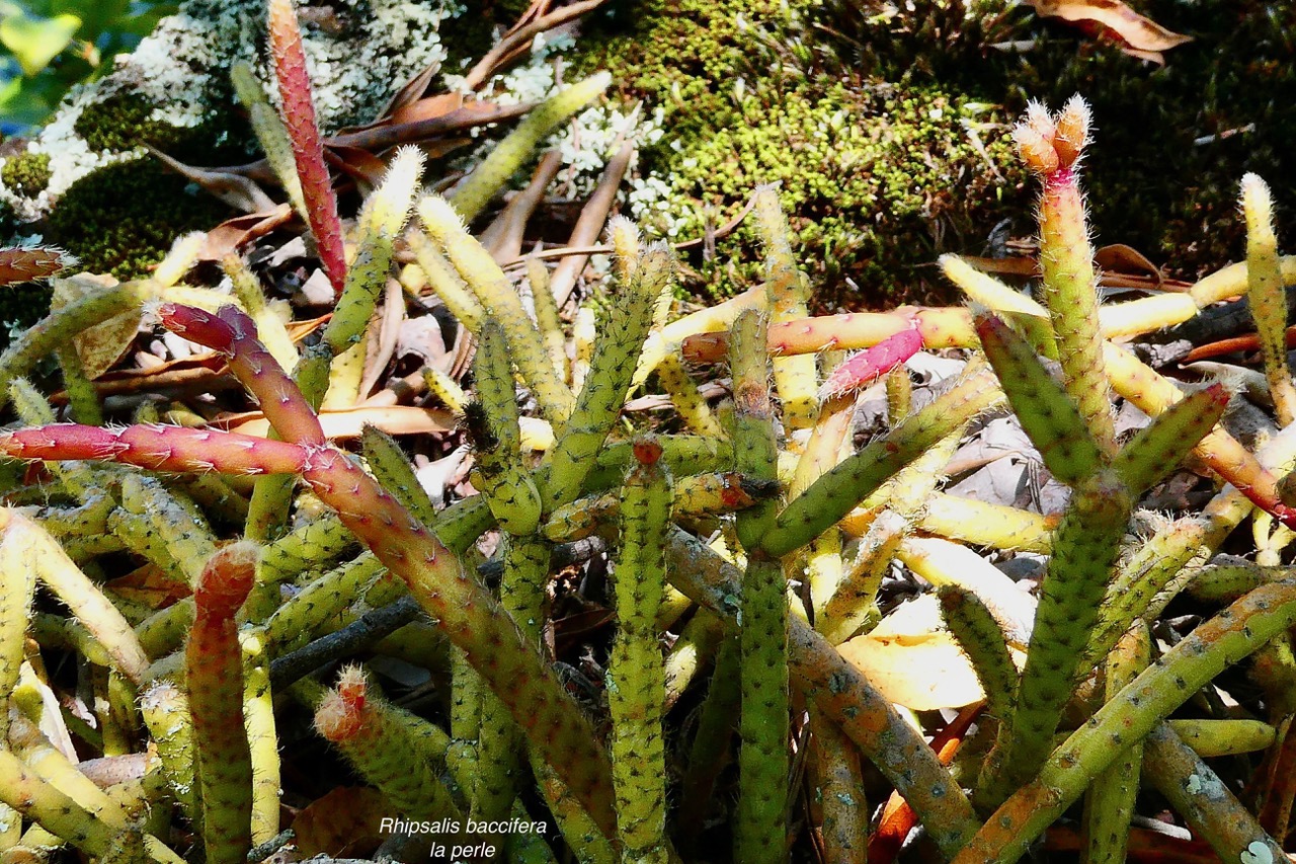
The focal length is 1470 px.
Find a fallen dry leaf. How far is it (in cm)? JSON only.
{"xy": [915, 659], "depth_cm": 33.8}
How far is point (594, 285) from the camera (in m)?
0.483
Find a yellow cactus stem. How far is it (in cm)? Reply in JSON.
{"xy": [1068, 257], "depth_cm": 30.2}
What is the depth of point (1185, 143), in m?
0.452
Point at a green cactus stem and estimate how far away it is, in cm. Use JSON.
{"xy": [1063, 625], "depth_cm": 26.2}
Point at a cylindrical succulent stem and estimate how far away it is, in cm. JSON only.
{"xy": [639, 660], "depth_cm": 26.4}
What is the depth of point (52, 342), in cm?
40.5
